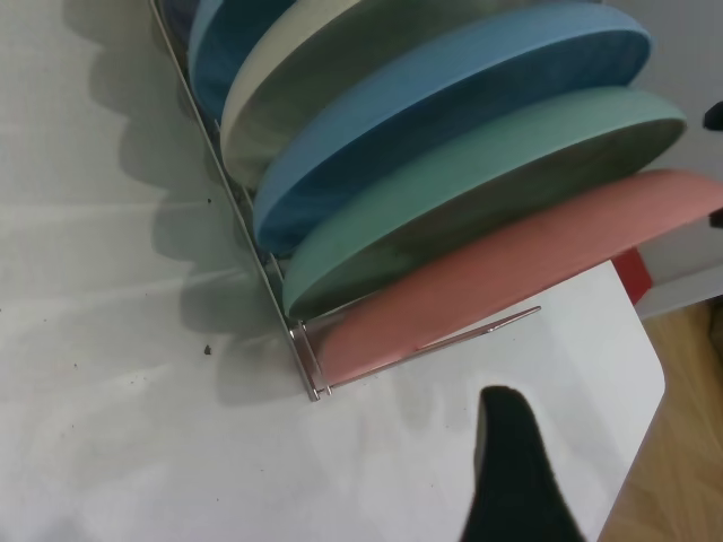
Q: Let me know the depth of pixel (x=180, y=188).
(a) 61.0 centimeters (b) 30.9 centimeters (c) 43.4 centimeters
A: b
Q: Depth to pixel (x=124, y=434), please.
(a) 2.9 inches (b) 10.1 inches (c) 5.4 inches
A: b
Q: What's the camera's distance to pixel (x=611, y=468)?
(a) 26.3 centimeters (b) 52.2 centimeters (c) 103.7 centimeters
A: b
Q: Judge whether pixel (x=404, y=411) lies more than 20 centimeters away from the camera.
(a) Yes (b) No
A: a
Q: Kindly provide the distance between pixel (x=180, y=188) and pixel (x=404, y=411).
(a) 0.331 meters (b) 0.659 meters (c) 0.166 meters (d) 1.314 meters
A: c
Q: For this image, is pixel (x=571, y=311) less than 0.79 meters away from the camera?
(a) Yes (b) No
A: a
